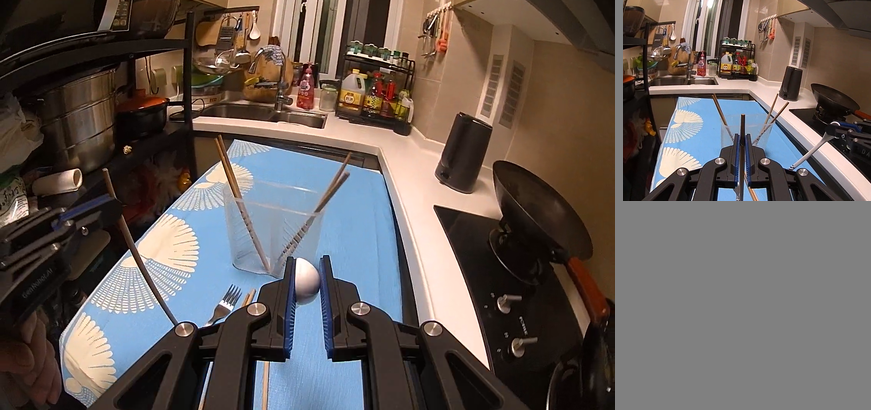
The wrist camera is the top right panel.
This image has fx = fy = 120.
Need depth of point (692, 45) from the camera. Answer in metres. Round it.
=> Depth: 1.30 m.
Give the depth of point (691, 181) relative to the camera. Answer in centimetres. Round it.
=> The camera is 6 cm from point (691, 181).
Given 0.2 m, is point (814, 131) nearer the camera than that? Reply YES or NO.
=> NO
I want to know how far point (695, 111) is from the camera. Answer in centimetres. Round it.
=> That's 61 cm.
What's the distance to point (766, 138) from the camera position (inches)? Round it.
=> Somewhere near 14 in.
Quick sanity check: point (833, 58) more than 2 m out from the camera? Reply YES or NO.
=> NO
